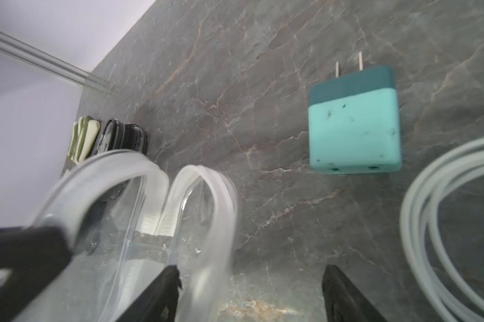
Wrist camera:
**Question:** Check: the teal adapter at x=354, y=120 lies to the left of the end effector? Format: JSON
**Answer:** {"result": false}

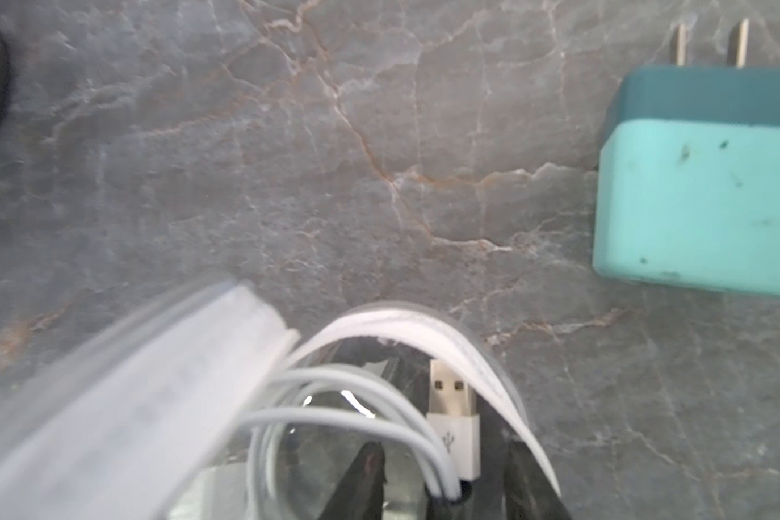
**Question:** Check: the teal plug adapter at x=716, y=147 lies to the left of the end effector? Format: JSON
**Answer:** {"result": false}

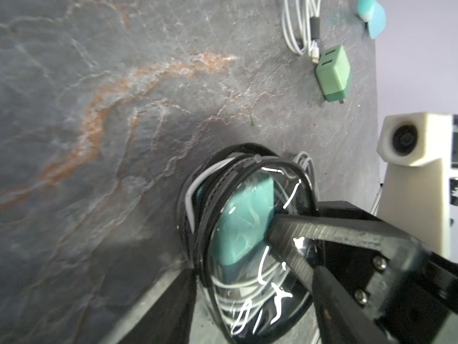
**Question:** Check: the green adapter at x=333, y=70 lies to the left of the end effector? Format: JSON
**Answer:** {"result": false}

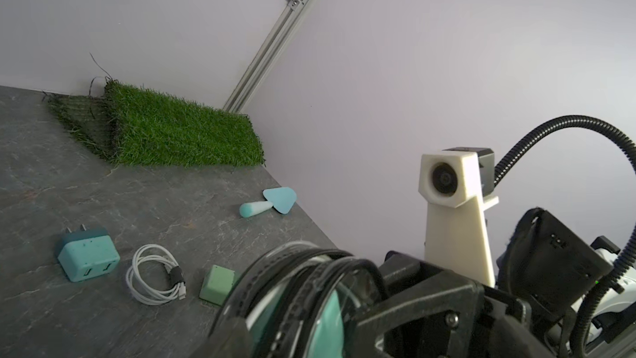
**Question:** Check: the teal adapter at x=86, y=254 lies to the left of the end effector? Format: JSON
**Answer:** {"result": true}

